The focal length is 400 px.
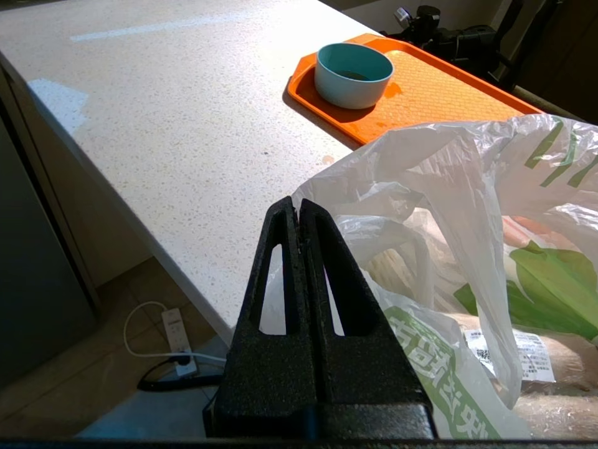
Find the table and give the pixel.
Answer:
[187, 125]

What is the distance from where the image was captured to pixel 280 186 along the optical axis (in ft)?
1.254

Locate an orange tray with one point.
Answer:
(424, 88)

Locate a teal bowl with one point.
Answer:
[353,75]

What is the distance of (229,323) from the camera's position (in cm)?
28.6

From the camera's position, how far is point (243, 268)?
1.041 feet

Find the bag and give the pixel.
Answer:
(486, 249)

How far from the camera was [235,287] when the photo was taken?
1.001ft
